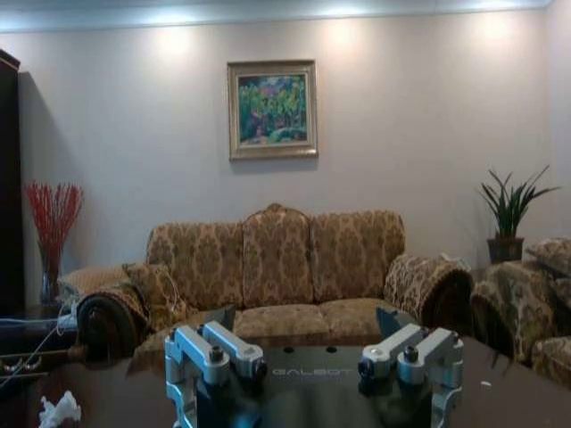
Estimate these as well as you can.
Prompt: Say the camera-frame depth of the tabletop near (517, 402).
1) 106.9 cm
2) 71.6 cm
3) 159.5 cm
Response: 2

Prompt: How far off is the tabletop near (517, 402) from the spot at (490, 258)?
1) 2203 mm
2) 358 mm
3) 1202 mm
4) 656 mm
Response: 1

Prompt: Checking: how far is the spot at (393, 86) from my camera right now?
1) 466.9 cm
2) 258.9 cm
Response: 2

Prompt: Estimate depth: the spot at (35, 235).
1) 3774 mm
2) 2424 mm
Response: 2

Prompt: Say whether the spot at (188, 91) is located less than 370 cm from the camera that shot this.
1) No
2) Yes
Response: 2

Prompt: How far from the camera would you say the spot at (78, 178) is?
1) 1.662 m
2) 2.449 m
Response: 2

